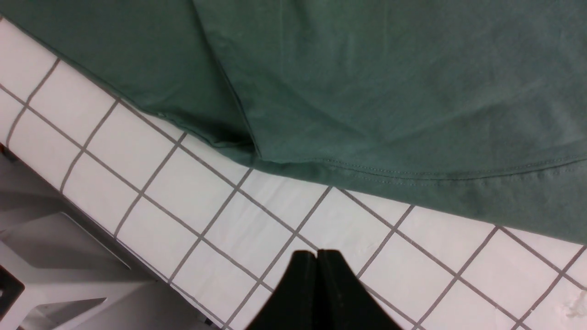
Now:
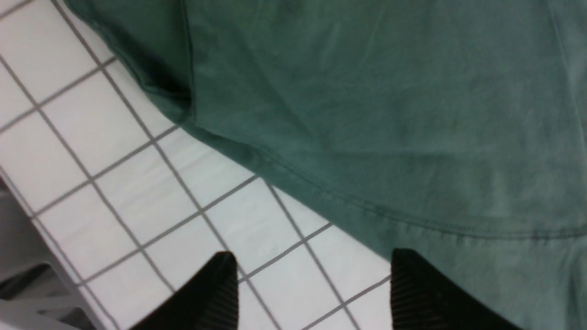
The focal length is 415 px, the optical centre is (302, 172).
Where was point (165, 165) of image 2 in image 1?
[253, 204]
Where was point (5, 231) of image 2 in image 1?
[151, 315]
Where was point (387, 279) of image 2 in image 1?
[488, 239]
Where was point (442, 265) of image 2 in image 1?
[534, 207]
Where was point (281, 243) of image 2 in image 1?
[375, 238]
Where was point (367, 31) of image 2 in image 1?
[377, 28]
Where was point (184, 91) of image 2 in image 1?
[246, 138]
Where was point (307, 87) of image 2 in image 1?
[345, 95]
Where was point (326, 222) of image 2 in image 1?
[407, 205]
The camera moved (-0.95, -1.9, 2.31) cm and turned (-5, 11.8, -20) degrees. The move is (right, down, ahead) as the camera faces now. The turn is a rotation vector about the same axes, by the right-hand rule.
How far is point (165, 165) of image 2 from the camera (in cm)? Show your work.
Match in image 1: (253, 204)
Lens distortion: small
With the camera's turn undone = (253, 204) rotated by (5, -11.8, 20) degrees = (163, 134)
Shift in y = 134 - 165 = -31 px
Pixels from centre = 134 - 172 = -38 px
Depth = (focal length · move down - pixels from centre · move ahead) / shift = (415 · (-1.9) - (-38) · 2.31) / (-31) = (-788.5 - (-87.78)) / (-31) = -700.72 / (-31) = 22.6 cm
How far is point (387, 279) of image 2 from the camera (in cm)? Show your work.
Match in image 1: (488, 239)
Lens distortion: small
With the camera's turn undone = (488, 239) rotated by (5, -11.8, 20) degrees = (368, 241)
Shift in y = 241 - 279 = -38 px
Pixels from centre = 241 - 172 = 69 px
Depth = (focal length · move down - pixels from centre · move ahead) / shift = (415 · (-1.9) - 69 · 2.31) / (-38) = (-788.5 - 159.39) / (-38) = -947.89 / (-38) = 24.9 cm
